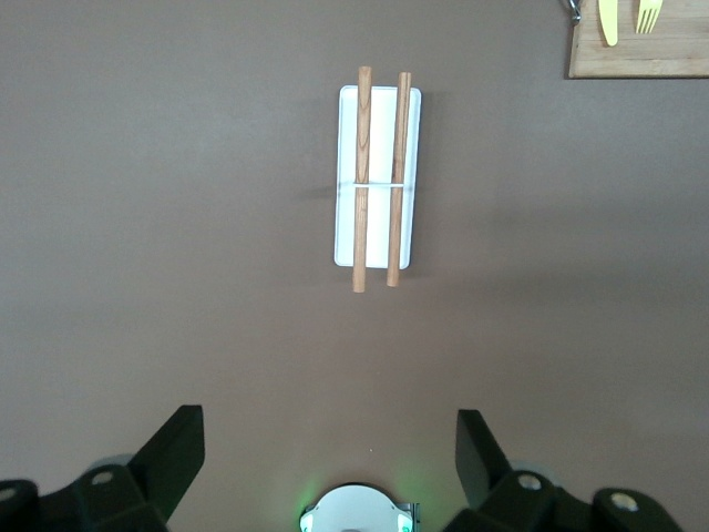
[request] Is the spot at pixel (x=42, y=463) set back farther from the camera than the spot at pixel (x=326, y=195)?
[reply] yep
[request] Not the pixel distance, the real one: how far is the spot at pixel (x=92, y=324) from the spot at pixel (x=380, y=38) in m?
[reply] 0.585 m
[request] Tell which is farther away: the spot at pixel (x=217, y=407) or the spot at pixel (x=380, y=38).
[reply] the spot at pixel (x=217, y=407)
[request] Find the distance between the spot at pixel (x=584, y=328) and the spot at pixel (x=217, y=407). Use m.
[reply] 0.573 m
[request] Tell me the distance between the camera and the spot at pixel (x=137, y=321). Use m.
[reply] 0.647 m
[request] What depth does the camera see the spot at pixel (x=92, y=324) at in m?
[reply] 0.650 m
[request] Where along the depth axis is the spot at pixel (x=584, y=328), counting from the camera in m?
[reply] 0.628 m
